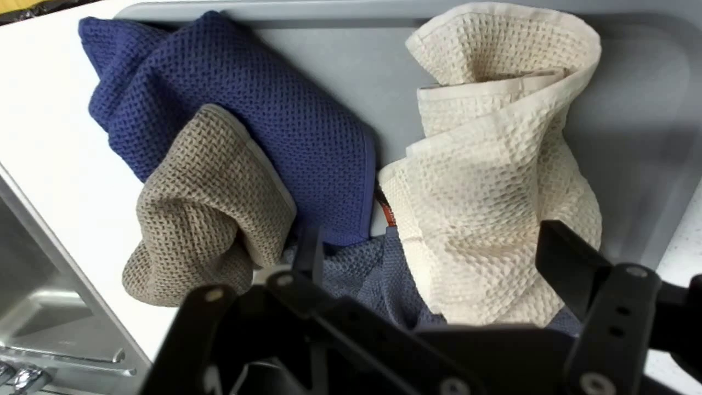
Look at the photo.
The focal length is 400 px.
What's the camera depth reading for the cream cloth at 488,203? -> ~8.5 inches.
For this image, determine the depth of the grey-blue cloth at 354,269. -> ~13.5 inches.
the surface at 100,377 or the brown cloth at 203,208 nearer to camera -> The brown cloth at 203,208.
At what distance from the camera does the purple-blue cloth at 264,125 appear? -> ~10.9 inches.
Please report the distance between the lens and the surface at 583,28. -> ~8.1 inches.
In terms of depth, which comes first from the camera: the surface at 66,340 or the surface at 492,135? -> The surface at 492,135.
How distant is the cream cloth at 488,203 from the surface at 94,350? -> ~30.1 inches.
